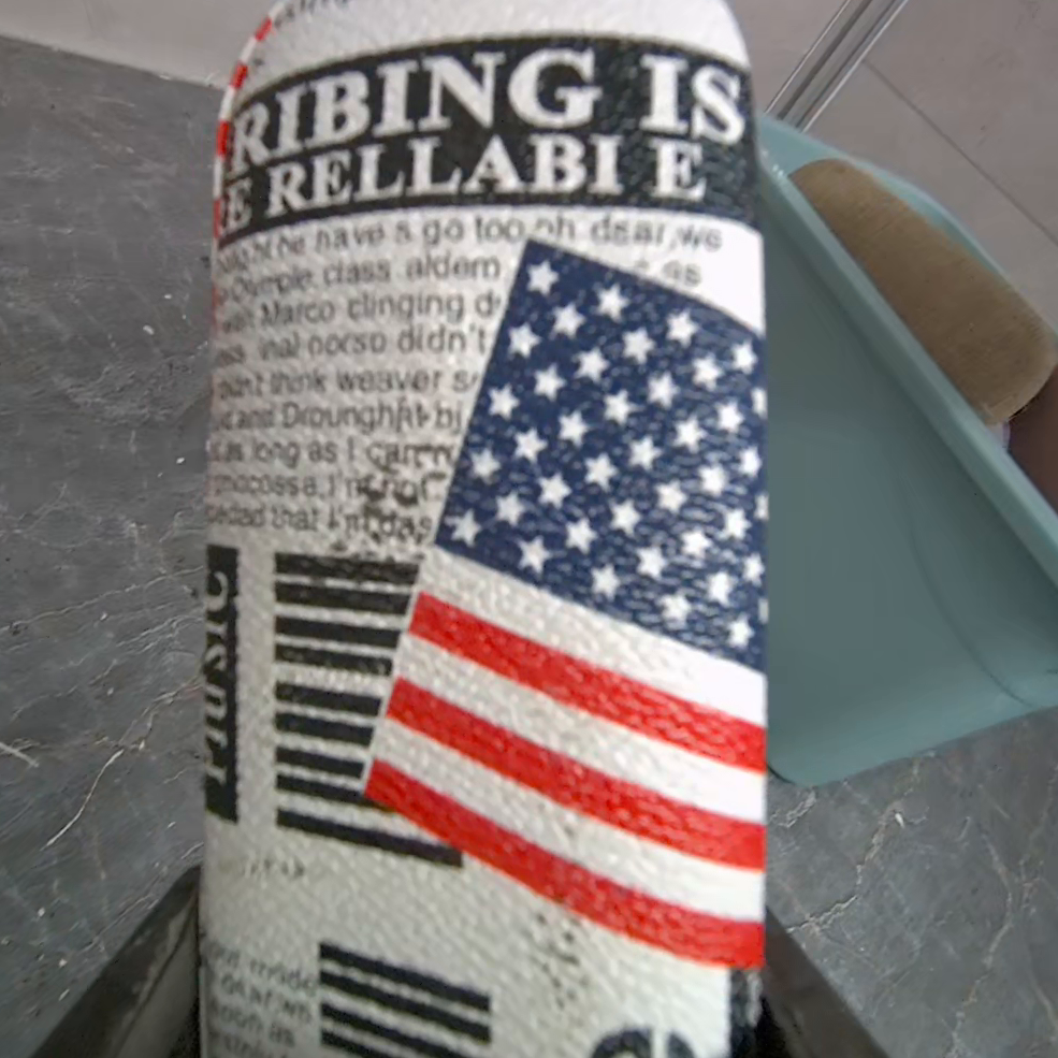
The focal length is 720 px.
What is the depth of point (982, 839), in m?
0.414
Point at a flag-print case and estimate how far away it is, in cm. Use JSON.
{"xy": [490, 519], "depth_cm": 6.6}
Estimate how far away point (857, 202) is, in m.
0.324
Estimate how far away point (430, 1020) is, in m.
0.066
